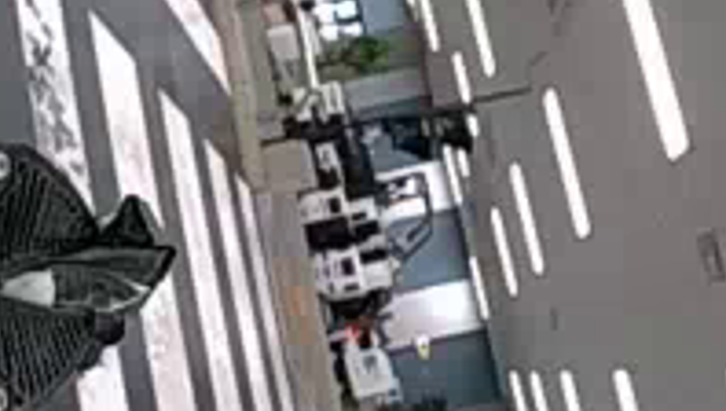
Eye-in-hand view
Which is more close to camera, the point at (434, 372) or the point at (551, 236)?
The point at (551, 236)
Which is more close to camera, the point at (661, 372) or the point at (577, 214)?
The point at (661, 372)
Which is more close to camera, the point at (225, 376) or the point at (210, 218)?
The point at (225, 376)
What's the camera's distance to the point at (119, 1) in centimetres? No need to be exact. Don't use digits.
Four hundred seventeen centimetres
